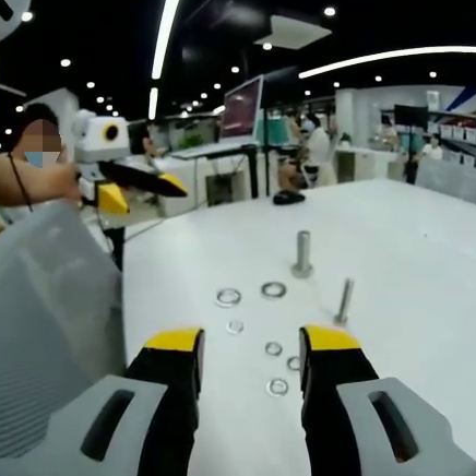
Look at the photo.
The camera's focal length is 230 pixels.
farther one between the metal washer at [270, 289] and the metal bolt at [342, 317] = The metal washer.
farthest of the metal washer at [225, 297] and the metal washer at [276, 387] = The metal washer at [225, 297].
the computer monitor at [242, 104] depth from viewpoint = 82cm.
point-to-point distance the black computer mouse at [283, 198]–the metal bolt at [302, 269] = 36cm.
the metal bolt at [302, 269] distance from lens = 33cm.
